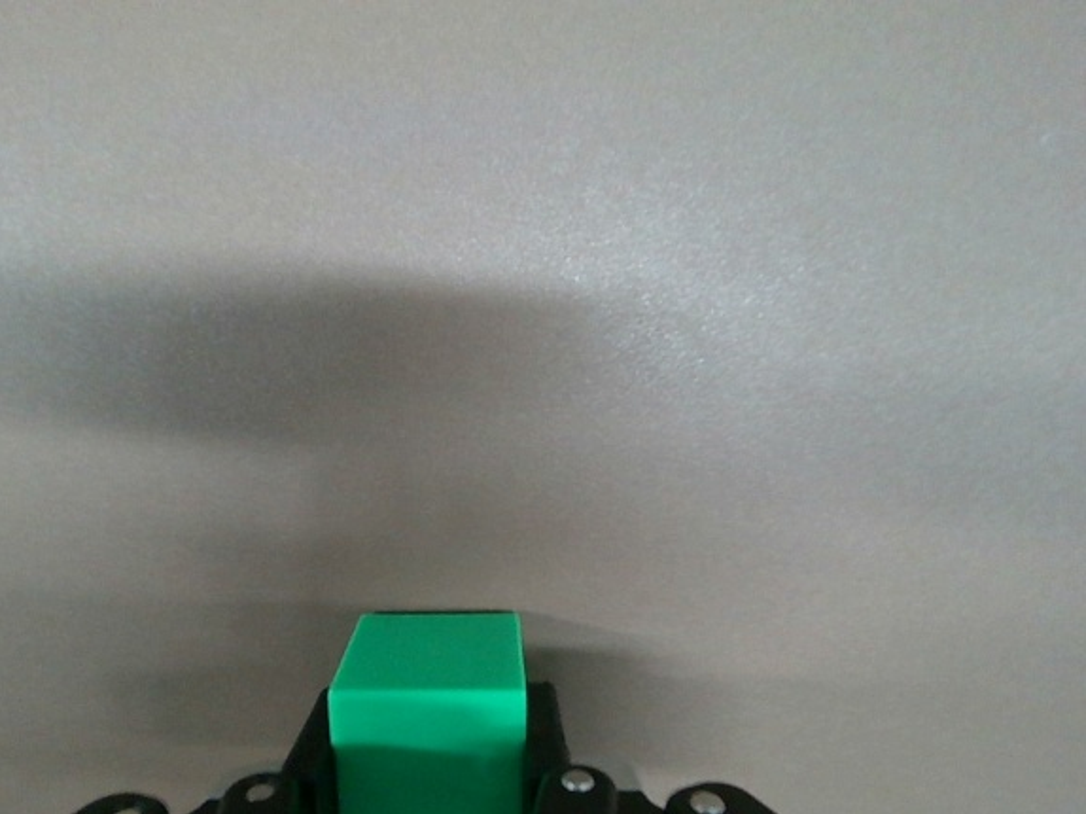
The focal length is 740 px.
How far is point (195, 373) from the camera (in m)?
0.149
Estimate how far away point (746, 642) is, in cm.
15.9
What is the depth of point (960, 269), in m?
0.143
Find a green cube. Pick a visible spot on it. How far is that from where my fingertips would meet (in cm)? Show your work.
Where the fingertips would meet: at (437, 724), depth ≈ 16.4 cm
Green cube: at (428, 691), depth ≈ 12.9 cm
Forward = object depth - fingertip depth = 12.9 - 16.4 = -3.5 cm
Right of the fingertips ≈ 0.1 cm
Down from the fingertips ≈ -1.8 cm
Straight-line distance = √(forward² + right² + down²) = √((-3.5)² + 0.1² + (-1.8)²) = 3.9 cm
